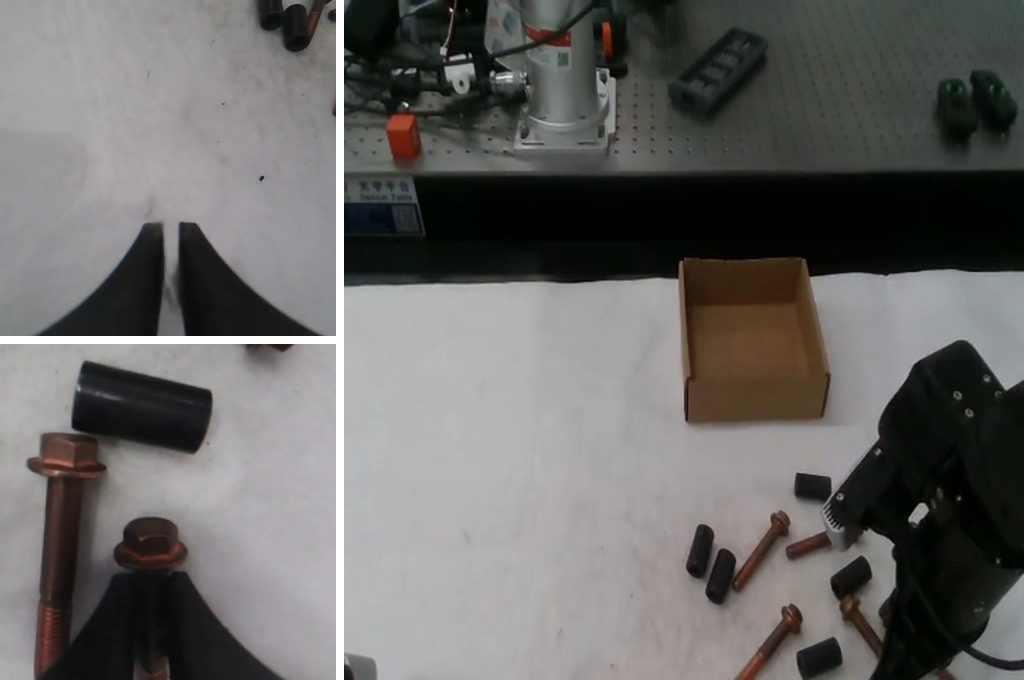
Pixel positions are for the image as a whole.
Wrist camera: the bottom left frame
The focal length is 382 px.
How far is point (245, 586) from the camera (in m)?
0.122
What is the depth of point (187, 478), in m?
0.110
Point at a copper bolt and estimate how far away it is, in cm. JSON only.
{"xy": [150, 544], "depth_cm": 9.8}
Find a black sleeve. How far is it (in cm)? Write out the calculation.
Location: (142, 405)
Edge pixels: (75, 394), (208, 424)
Apparent span = sqrt((208 - 75)^2 + (424 - 394)^2) = 136 px
Actual span: about 3.3 cm
Depth = focal length * actual span / apparent span = 382 * 3.3 / 136 = 9.3 cm
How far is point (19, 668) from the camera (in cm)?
11.4
